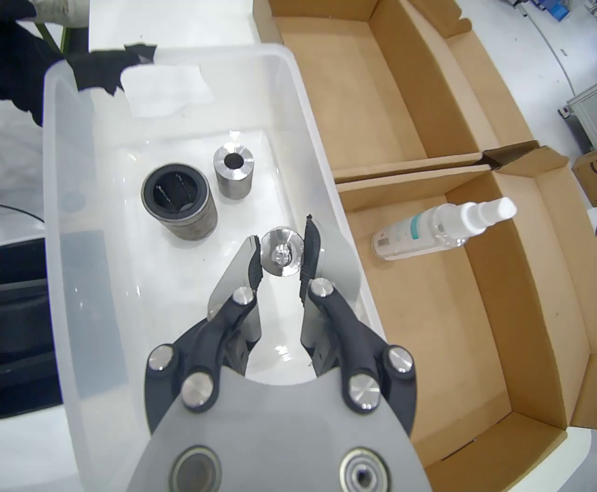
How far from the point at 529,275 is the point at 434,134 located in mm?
212

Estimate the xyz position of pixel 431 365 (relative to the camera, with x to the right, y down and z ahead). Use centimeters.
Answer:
(16.4, 15.4, 25.2)

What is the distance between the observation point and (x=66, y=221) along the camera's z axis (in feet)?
0.458

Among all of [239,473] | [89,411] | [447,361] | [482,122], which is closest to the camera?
[239,473]

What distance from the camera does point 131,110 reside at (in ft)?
0.665

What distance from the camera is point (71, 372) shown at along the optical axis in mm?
112

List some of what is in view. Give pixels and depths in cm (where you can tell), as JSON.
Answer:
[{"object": "white paper sticker", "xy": [163, 93], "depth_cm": 19.6}, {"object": "spray bottle", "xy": [433, 228], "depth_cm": 18.4}, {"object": "clear plastic bin", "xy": [308, 154]}, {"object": "dark bore", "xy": [234, 161], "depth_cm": 21.5}]

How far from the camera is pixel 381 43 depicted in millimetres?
347

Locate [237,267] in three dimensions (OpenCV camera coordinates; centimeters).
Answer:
(-2.6, 1.5, 10.3)

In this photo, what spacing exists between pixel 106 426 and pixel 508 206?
0.305m

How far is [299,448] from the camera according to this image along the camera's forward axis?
4.7 cm

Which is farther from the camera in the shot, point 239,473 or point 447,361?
point 447,361

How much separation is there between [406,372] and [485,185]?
0.983 feet

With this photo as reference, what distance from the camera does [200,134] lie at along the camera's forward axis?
25.9 cm

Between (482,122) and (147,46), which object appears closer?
(147,46)

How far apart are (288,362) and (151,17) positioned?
0.485 m

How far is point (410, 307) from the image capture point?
26.3cm

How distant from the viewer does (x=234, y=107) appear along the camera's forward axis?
0.237 m
